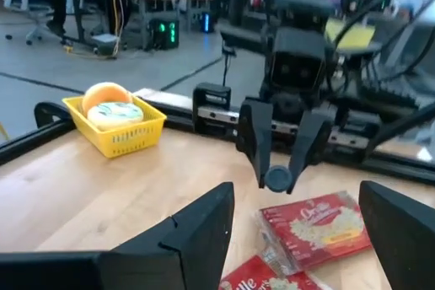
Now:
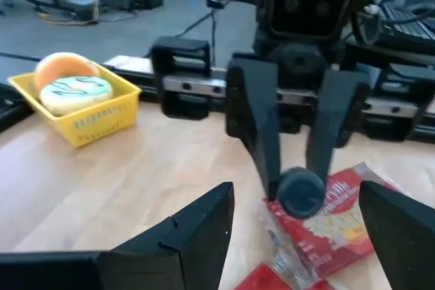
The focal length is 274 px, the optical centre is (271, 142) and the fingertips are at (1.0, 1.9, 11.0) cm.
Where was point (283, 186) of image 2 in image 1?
[267, 173]
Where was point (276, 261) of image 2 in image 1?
[267, 255]
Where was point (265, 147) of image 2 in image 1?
[261, 155]
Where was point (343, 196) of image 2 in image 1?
[325, 213]
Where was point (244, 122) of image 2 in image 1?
[248, 140]
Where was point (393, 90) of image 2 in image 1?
[352, 129]
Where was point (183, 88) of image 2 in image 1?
[210, 116]
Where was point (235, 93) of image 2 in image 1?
[244, 121]
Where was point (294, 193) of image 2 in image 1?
[273, 176]
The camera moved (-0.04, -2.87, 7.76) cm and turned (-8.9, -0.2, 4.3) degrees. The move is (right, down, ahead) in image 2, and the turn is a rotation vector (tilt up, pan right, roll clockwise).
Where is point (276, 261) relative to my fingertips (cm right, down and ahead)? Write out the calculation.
In image 1: (267, 255)
Lens distortion: small
Corrected for the turn = (267, 255) rotated by (8.9, 0.2, -4.3) degrees = (275, 208)
Parallax in y = 208 - 261 = -53 px
Pixels from centre = 208 - 142 = 66 px
Depth = (focal length × move down - pixels from centre × move ahead) / parallax = (274 × (-2.87) - 66 × 7.76) / (-53) = (-786.38 - 512.16) / (-53) = -1298.54 / (-53) = 24.5 cm
Right of the camera = (x - centre x) × depth / focal length = (276 - 271) × 24.5 / 274 = 0.4 cm
Down from the camera = (y - centre y) × depth / focal length = (261 - 142) × 24.5 / 274 = 10.6 cm
From the fingertips = (right, down, depth) - fingertips = (0.4, 10.6, 24.5) - (1.0, 1.9, 11.0) = (-0.6, 8.7, 13.5) cm
Would the fingertips close on that exact spot? no
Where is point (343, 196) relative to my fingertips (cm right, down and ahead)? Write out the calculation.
In image 1: (325, 213)
Lens distortion: small
Corrected for the turn = (325, 213) rotated by (8.9, 0.2, -4.3) degrees = (328, 165)
Parallax in y = 165 - 196 = -31 px
Pixels from centre = 165 - 142 = 23 px
Depth = (focal length × move down - pixels from centre × move ahead) / parallax = (274 × (-2.87) - 23 × 7.76) / (-31) = (-786.38 - 178.48) / (-31) = -964.86 / (-31) = 31.1 cm
Right of the camera = (x - centre x) × depth / focal length = (343 - 271) × 31.1 / 274 = 8.2 cm
Down from the camera = (y - centre y) × depth / focal length = (196 - 142) × 31.1 / 274 = 6.1 cm
From the fingertips = (right, down, depth) - fingertips = (8.2, 6.1, 31.1) - (1.0, 1.9, 11.0) = (7.2, 4.2, 20.1) cm
Would the fingertips close on that exact spot? no
